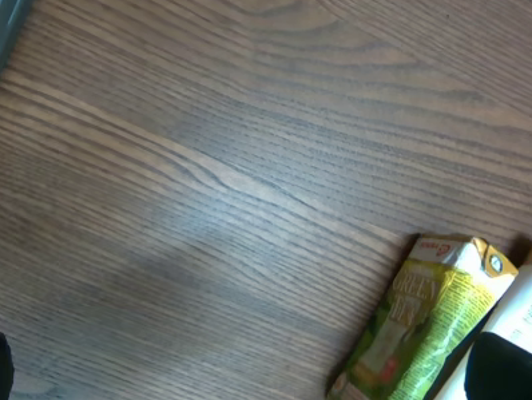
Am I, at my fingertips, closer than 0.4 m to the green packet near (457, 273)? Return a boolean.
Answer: true
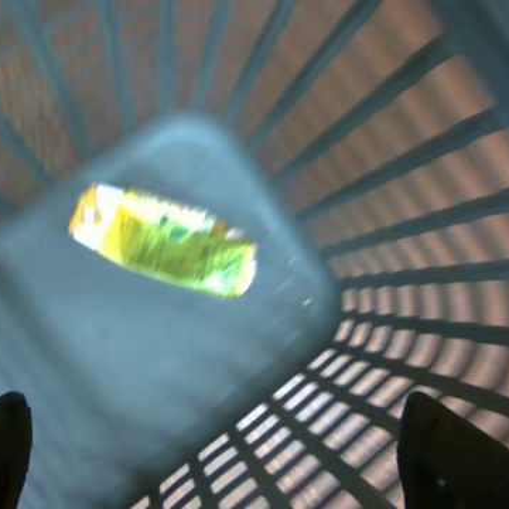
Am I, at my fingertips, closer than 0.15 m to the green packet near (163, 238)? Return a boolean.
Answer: false
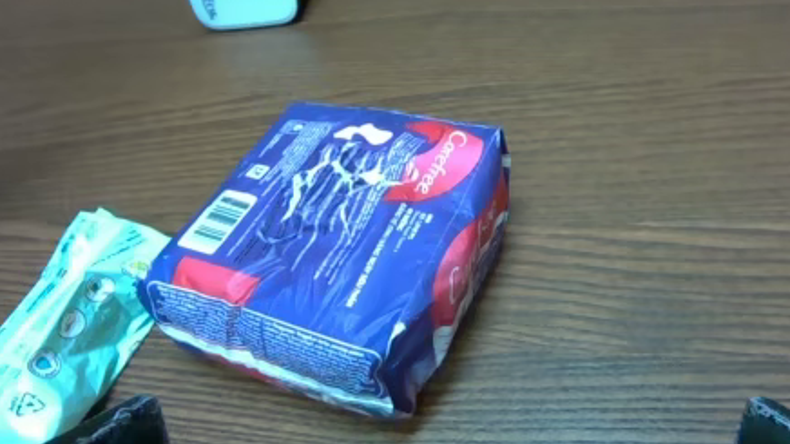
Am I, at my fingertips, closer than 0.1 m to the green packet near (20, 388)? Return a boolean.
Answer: false
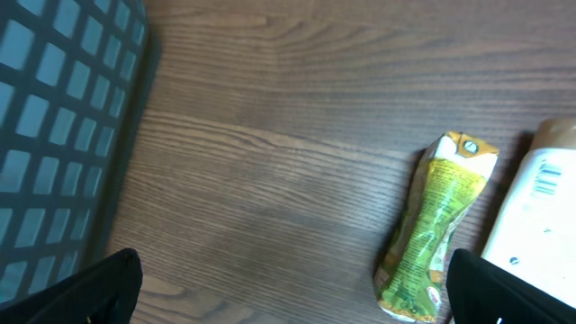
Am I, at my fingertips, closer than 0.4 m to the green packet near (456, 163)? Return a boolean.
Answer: true
